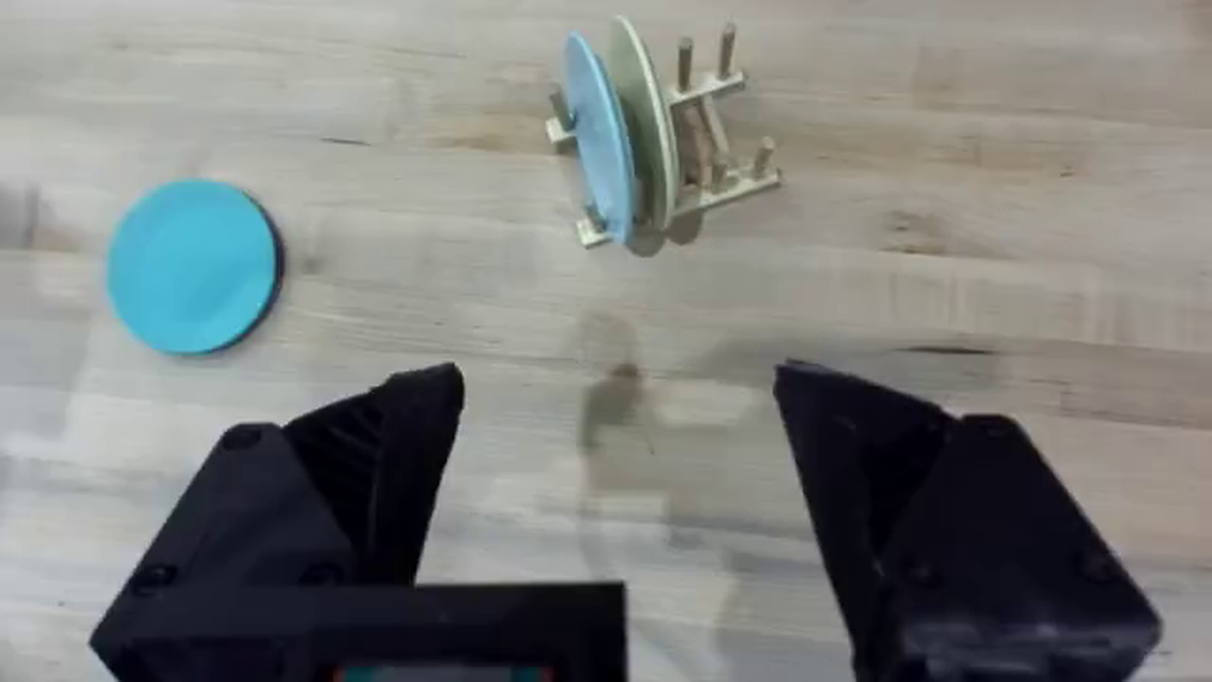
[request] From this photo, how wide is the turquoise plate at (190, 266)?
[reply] About 0.121 meters, judging by the image.
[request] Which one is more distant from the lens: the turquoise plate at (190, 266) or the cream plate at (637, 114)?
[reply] The turquoise plate, I'd say.
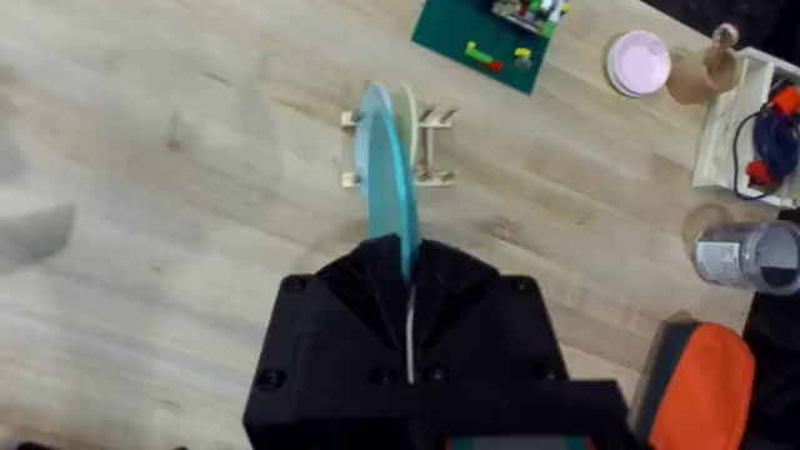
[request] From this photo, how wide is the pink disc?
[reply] About 0.080 meters, judging by the image.
